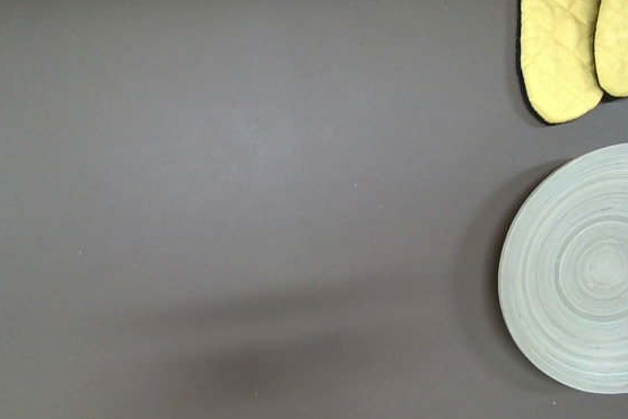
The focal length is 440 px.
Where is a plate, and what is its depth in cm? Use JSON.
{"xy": [565, 254], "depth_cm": 52.2}
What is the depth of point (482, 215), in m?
0.529
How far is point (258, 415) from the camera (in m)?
0.557
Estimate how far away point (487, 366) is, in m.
0.555
